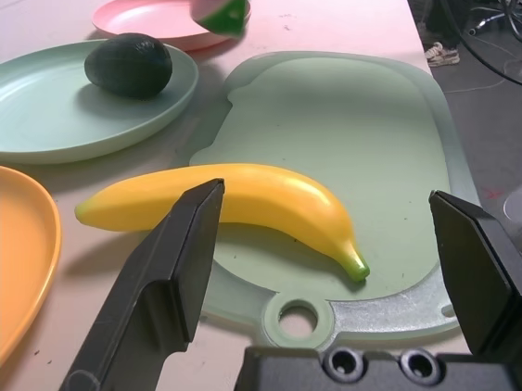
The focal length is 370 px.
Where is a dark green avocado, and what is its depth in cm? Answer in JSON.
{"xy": [131, 65], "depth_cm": 30.0}
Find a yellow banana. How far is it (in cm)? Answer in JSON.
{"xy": [279, 199], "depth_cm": 19.3}
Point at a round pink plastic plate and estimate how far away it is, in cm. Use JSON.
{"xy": [158, 14], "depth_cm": 48.9}
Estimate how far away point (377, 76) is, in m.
0.364
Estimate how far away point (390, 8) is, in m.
0.531
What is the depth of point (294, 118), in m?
0.306
